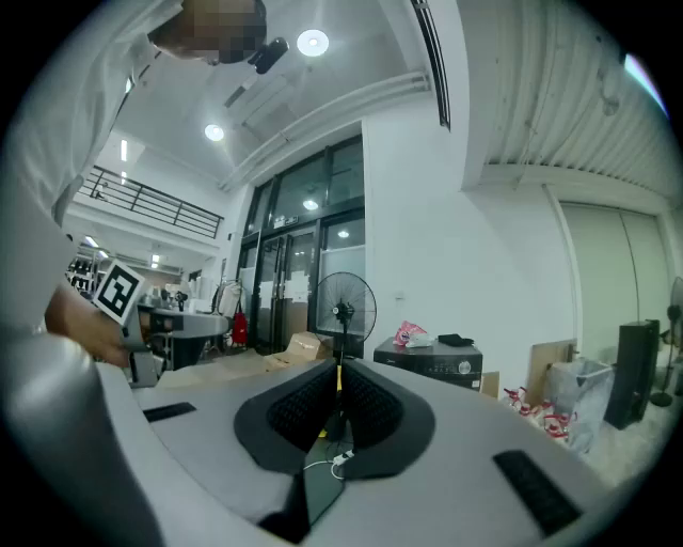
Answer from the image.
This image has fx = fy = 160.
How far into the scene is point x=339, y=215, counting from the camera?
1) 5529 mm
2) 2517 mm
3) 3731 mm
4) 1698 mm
2
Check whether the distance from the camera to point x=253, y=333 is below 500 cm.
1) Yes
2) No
1
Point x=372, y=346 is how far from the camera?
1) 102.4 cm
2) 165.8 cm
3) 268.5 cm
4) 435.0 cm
2
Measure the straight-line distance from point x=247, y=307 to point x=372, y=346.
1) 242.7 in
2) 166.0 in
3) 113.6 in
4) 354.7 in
3
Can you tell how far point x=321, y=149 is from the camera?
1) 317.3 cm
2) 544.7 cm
1
